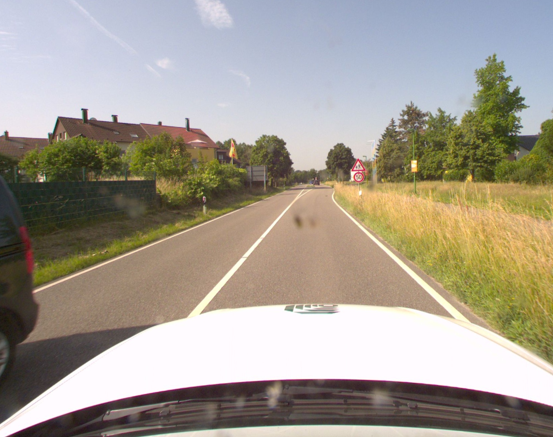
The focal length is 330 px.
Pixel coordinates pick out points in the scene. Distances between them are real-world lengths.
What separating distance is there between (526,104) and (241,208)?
4722 centimetres

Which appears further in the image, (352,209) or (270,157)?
(270,157)

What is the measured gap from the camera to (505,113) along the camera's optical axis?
134 feet

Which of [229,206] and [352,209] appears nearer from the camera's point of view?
[352,209]

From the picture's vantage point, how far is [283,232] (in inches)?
391

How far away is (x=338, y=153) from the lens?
7477 centimetres

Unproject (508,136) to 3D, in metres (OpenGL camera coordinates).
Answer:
(31.56, 10.93, -40.99)

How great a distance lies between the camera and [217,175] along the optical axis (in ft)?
92.8

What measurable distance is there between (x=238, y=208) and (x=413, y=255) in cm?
1497

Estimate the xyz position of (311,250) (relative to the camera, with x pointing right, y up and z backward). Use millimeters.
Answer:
(763, -682, -7226)

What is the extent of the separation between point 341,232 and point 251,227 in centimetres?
344

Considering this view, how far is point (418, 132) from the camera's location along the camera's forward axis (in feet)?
201

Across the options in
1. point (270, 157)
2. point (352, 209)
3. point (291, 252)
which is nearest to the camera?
point (291, 252)

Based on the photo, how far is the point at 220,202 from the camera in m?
23.9

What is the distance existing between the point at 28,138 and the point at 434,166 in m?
71.0

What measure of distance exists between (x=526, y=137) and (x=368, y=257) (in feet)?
192

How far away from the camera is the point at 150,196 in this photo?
1631cm

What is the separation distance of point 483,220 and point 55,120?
54875 millimetres

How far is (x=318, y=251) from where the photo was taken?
7.17 metres

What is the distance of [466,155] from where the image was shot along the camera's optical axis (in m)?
32.0

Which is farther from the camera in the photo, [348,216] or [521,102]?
[521,102]

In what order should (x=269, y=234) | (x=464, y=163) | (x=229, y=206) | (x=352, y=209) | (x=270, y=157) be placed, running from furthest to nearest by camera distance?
(x=270, y=157) → (x=464, y=163) → (x=229, y=206) → (x=352, y=209) → (x=269, y=234)

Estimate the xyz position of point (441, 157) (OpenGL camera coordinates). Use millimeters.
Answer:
(24752, 8957, -46536)
